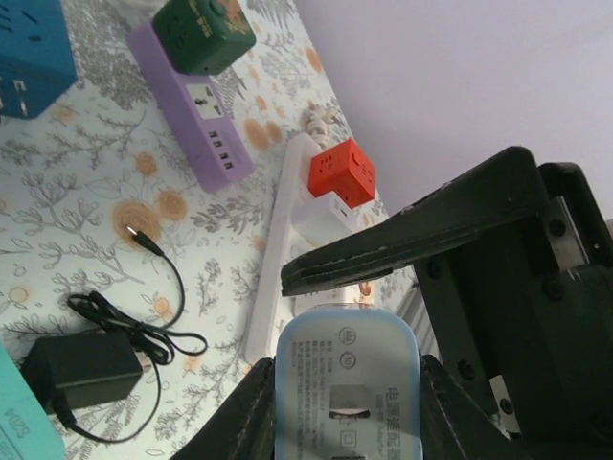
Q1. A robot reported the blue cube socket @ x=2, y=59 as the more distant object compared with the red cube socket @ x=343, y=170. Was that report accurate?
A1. No.

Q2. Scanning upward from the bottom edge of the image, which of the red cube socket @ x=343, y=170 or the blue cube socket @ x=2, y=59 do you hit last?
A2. The blue cube socket.

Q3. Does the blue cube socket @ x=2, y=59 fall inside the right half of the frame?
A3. No.

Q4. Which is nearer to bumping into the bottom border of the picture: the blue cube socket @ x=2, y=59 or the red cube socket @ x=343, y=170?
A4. The red cube socket.

